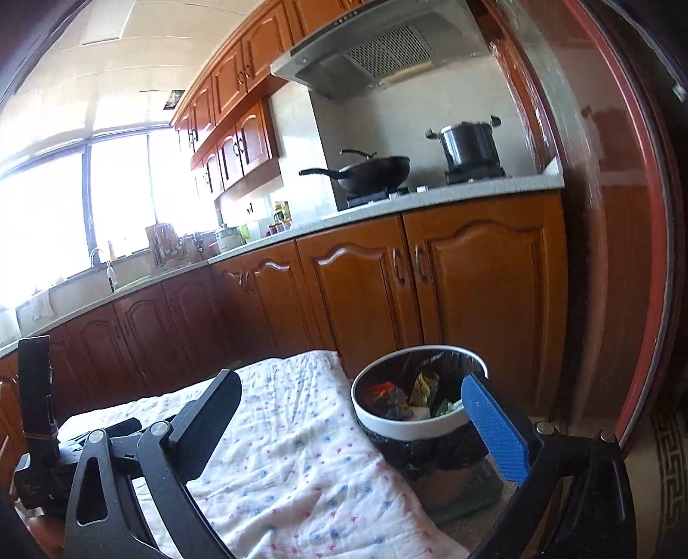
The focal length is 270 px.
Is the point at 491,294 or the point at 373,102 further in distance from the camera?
the point at 373,102

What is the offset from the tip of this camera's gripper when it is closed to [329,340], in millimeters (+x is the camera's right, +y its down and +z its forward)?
(-80, 145, 919)

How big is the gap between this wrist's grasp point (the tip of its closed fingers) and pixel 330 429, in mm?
238

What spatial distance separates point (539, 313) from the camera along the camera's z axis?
549mm

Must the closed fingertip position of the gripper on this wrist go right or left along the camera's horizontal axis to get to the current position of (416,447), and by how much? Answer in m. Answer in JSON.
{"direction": "right", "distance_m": 0.075}

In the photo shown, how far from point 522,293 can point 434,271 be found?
0.817 ft

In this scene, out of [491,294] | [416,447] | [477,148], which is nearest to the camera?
[416,447]

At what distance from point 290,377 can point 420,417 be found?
0.263 m

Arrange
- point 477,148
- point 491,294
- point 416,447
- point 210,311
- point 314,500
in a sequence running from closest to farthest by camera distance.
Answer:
point 314,500, point 416,447, point 491,294, point 477,148, point 210,311

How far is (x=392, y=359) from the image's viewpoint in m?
0.432

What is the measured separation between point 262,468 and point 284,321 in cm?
94.9

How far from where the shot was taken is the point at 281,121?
3.948 ft

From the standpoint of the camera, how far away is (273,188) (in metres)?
1.710

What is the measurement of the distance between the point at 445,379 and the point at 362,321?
20.22 inches

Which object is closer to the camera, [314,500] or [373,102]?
[314,500]

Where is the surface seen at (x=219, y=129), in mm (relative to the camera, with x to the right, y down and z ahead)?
(-843, -1073, 1320)

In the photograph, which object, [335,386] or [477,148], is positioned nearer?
[335,386]

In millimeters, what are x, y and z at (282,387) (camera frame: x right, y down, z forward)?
(-123, 171, 459)

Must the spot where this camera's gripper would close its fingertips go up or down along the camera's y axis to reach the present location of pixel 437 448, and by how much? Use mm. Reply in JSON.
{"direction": "down", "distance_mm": 140}

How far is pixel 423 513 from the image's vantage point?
0.181 meters

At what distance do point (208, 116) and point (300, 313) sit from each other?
1.503 meters

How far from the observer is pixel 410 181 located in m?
1.298

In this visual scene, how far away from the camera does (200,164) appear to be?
1.697 m

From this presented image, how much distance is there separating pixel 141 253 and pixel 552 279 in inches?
87.33

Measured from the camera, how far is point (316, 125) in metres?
1.111

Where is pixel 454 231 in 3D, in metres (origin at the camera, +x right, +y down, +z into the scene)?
(0.266, -0.161, 0.619)

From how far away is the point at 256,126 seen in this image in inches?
48.94
